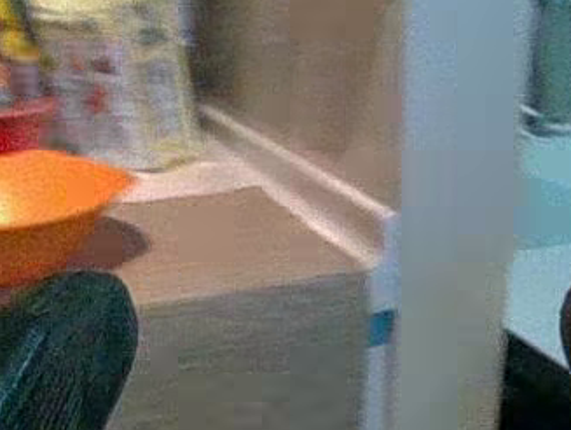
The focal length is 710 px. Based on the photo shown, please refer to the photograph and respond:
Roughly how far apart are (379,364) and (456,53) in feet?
0.75

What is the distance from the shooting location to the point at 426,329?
0.52 m

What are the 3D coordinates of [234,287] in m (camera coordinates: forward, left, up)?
(0.459, 0.033, -0.047)

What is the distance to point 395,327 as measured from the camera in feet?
1.68

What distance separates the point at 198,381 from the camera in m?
0.47

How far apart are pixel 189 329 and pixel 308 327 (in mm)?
82

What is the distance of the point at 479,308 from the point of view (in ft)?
1.75

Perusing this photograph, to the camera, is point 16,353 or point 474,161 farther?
point 474,161

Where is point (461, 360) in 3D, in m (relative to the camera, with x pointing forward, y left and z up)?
(0.544, -0.136, -0.113)

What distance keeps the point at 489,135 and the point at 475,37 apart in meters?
0.07

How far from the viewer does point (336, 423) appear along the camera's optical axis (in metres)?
0.53

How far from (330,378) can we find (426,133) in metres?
0.18

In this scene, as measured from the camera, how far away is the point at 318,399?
1.670 feet

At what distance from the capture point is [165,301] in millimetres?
442

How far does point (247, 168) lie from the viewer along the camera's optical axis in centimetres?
74.5

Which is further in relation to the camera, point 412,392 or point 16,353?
point 412,392

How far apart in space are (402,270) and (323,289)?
6.1 centimetres

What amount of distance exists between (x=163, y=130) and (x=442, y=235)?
15.24 inches

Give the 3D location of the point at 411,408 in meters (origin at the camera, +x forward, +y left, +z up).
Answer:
(0.542, -0.096, -0.149)

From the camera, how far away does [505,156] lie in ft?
1.61
